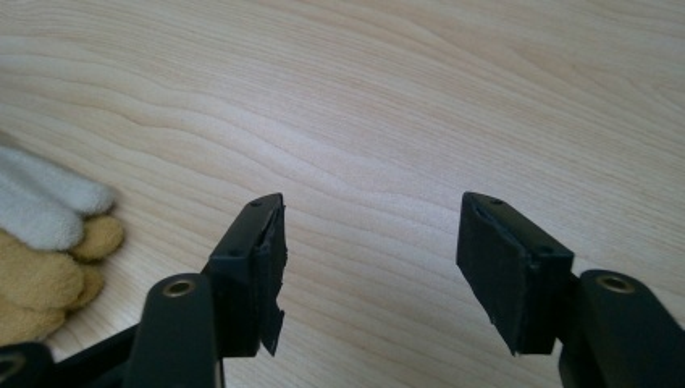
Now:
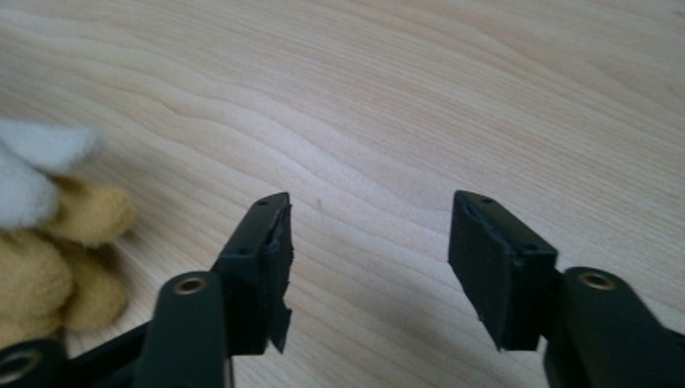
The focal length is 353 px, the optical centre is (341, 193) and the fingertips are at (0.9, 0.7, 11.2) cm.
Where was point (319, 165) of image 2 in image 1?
[275, 162]
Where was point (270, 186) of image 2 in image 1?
[234, 186]
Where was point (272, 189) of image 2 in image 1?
[235, 188]
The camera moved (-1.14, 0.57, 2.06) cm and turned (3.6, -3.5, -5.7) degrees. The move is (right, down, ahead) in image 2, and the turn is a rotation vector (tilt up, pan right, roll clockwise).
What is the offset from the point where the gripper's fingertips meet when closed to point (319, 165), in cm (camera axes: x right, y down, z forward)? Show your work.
In image 1: (275, 162)
Lens distortion: small
With the camera's turn undone = (275, 162) rotated by (-3.6, 3.5, 5.7) degrees = (300, 179)
Shift in x = 300 - 319 = -19 px
Pixels from centre = 300 - 341 = -41 px
Depth = (focal length * move right - pixels from centre * move ahead) / shift = (353 * (-1.14) - (-41) * 2.06) / (-19) = (-402.42 - (-84.46)) / (-19) = -317.96 / (-19) = 16.7 cm
Right of the camera = (x - centre x) * depth / focal length = (319 - 341) * 16.7 / 353 = -1.0 cm
Down from the camera = (y - centre y) * depth / focal length = (165 - 193) * 16.7 / 353 = -1.3 cm
Offset = (right, down, depth) - fingertips = (-1.0, -1.3, 16.7) - (0.9, 0.7, 11.2) = (-1.9, -2.0, 5.5) cm
Is that point where the fingertips would close? no
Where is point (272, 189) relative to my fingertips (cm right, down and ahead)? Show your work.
In image 1: (235, 188)
Lens distortion: small
With the camera's turn undone = (235, 188) rotated by (-3.6, 3.5, 5.7) degrees = (258, 201)
Shift in x = 258 - 272 = -14 px
Pixels from centre = 258 - 341 = -83 px
Depth = (focal length * move right - pixels from centre * move ahead) / shift = (353 * (-1.14) - (-83) * 2.06) / (-14) = (-402.42 - (-170.98)) / (-14) = -231.44 / (-14) = 16.5 cm
Right of the camera = (x - centre x) * depth / focal length = (272 - 341) * 16.5 / 353 = -3.2 cm
Down from the camera = (y - centre y) * depth / focal length = (189 - 193) * 16.5 / 353 = -0.2 cm
Offset = (right, down, depth) - fingertips = (-3.2, -0.2, 16.5) - (0.9, 0.7, 11.2) = (-4.1, -0.9, 5.3) cm
Is that point where the fingertips would close? no
